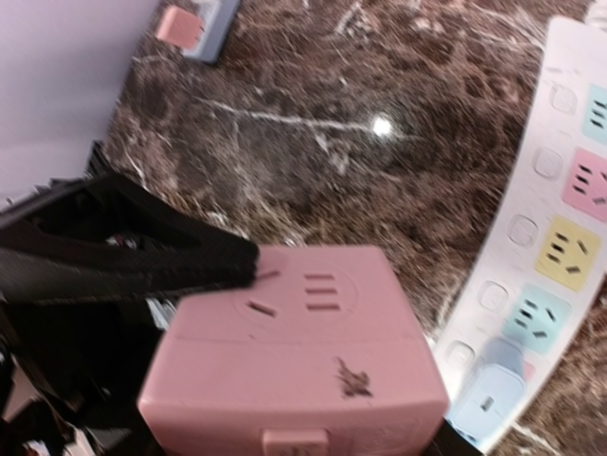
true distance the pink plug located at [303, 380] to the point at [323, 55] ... 278 mm.
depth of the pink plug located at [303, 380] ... 54 mm.
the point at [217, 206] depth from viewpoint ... 339 mm.
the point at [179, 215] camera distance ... 99 mm.
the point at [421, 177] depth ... 217 mm.
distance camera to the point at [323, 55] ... 263 mm.
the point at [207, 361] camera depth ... 57 mm.
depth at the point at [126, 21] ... 470 mm.
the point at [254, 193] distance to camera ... 308 mm.
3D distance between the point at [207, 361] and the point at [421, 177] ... 202 mm.
